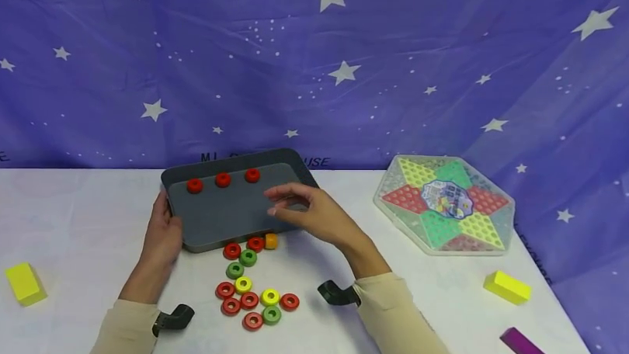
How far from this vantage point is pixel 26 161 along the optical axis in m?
0.595

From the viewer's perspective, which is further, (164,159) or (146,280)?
(164,159)

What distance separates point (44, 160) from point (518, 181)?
91.5 centimetres

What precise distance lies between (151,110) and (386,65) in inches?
14.79

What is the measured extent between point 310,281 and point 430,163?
0.417m

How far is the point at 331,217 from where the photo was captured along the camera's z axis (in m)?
0.479

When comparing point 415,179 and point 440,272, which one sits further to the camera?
point 415,179

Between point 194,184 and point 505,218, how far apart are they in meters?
0.601

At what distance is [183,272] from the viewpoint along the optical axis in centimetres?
51.8

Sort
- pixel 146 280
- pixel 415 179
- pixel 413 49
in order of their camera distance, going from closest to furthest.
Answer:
1. pixel 146 280
2. pixel 413 49
3. pixel 415 179

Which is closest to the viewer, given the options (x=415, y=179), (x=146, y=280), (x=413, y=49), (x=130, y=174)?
(x=146, y=280)

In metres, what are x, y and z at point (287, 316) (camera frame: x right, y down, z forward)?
(-0.039, 0.234, 0.514)

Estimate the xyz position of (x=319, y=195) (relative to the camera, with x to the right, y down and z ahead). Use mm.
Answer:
(6, 28, 503)

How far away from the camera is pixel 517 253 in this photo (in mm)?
697

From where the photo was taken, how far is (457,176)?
2.644ft

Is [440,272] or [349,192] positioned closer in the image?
[440,272]

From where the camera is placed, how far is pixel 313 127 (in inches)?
26.14

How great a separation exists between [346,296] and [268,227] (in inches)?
7.61

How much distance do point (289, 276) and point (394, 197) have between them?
0.936 ft

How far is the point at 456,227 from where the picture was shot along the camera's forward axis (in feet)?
2.315

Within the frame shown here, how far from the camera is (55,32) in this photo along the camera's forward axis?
1.401 feet

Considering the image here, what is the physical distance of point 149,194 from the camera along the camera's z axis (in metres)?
0.610

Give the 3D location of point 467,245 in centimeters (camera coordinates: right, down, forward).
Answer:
(27.4, 14.1, 68.1)
